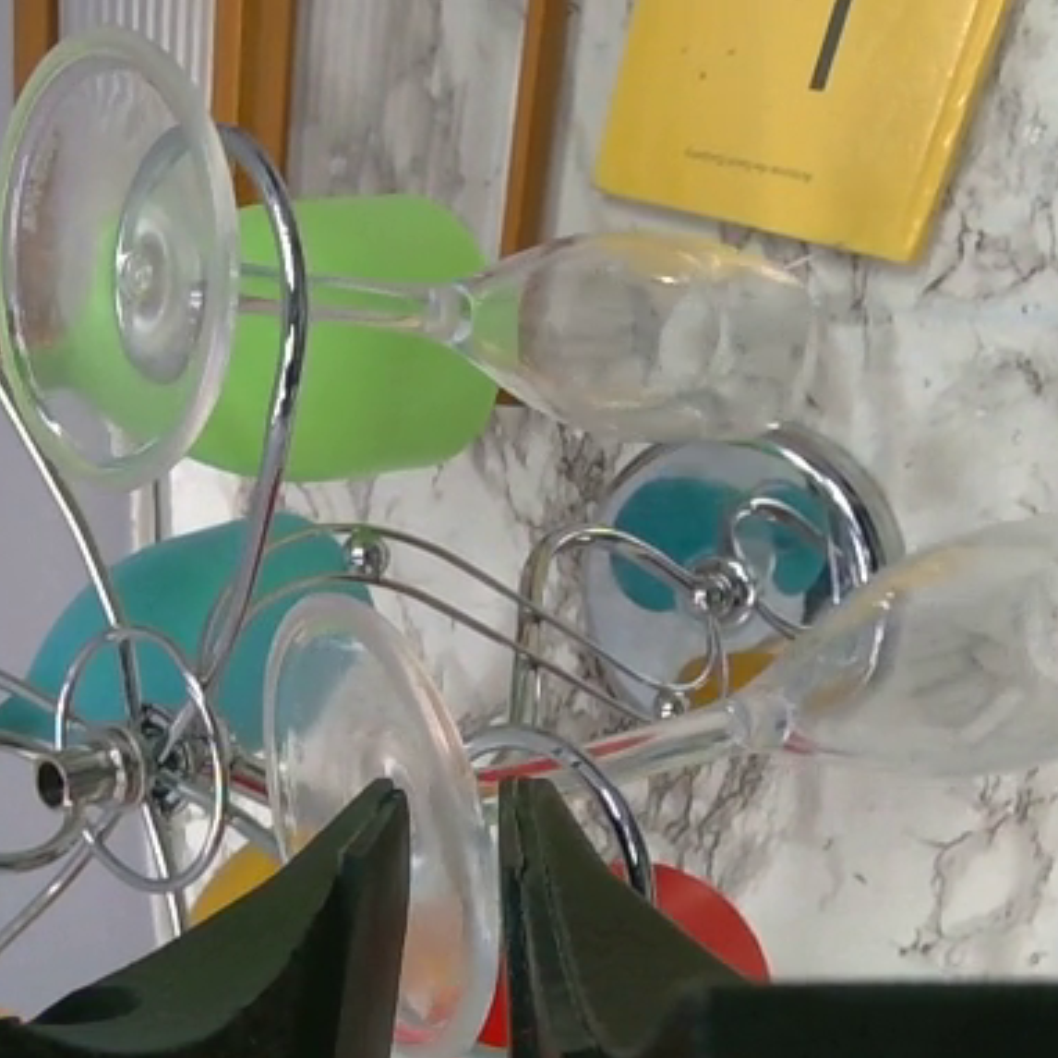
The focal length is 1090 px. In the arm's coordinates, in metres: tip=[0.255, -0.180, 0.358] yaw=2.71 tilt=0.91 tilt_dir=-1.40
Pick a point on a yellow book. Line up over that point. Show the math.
Yellow book: pixel (782, 112)
Where the gripper would land: (999, 598)
Gap right in the image ≈ -0.085 m
Gap up in the image ≈ 0.189 m
Image right, in the arm's axes = (cos(yaw), sin(yaw)) = (cos(2.71), sin(2.71)) = (-0.908, 0.418)
Image up, in the arm's axes = (-sin(yaw), cos(yaw)) = (-0.418, -0.908)
Move = gap right × image right + gap up × image up = -0.085 × (-0.908, 0.418) + 0.189 × (-0.418, -0.908) = (-0.002, -0.207) m
Goal = tip + move = (0.255, -0.180) + (-0.002, -0.207) = (0.253, -0.387) m
Length of the move = √((-0.002)² + (-0.207)²) = 0.207 m
Already lined up (within 0.02 m)? 0.207 ≥ 0.02, so no
